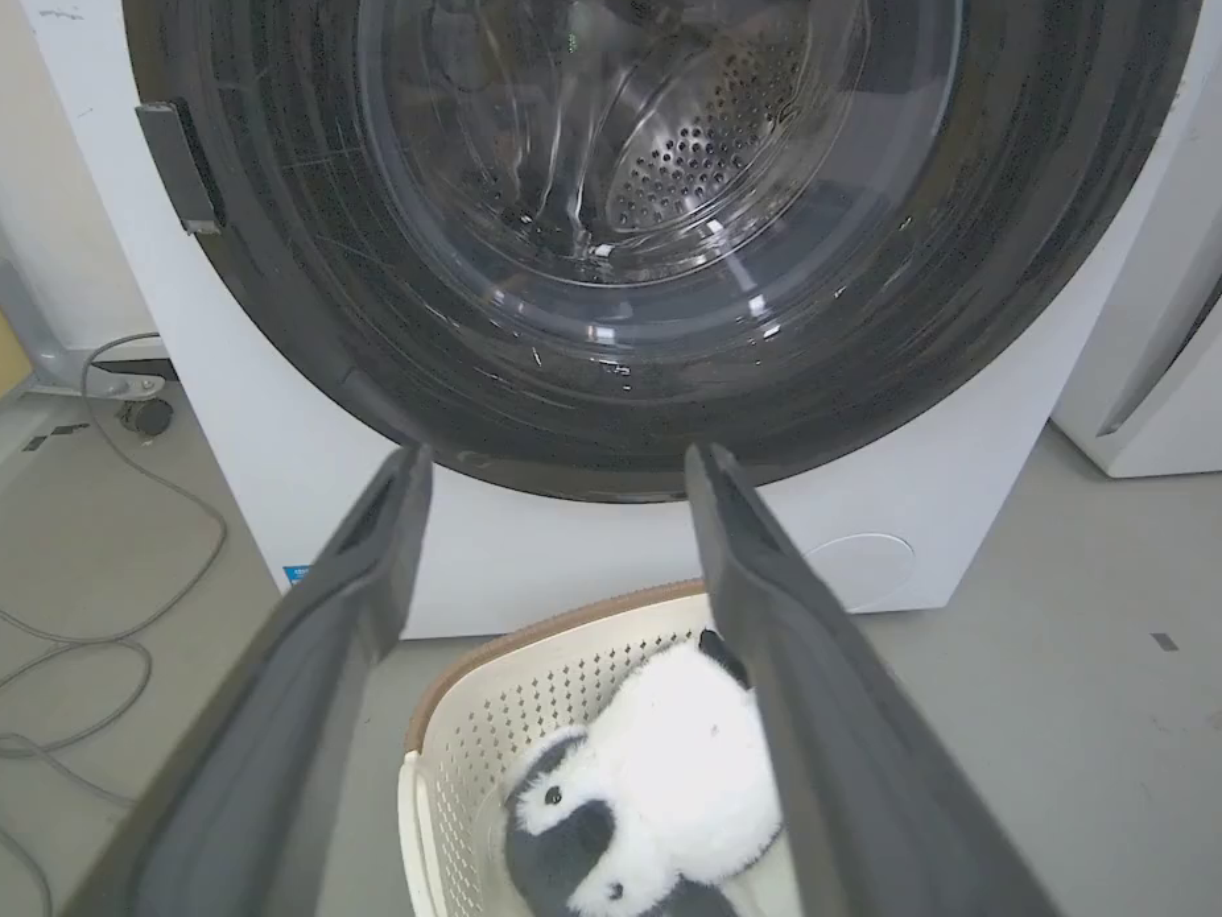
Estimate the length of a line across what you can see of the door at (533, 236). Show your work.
Physical size: about 47.4 cm
Endpoints: (197, 236), (1102, 236)
Apparent size = 1102 - 197 = 905 px
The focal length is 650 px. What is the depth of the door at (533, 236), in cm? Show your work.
Distance = focal length * physical size / apparent size = 650 * 47.4 / 905 = 34.0 cm
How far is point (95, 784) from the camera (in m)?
0.54
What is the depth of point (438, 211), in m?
0.38
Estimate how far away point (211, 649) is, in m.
0.64
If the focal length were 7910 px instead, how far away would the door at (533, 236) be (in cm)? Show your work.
Distance = focal length * physical size / apparent size = 7910 * 47.4 / 905 = 414.3 cm
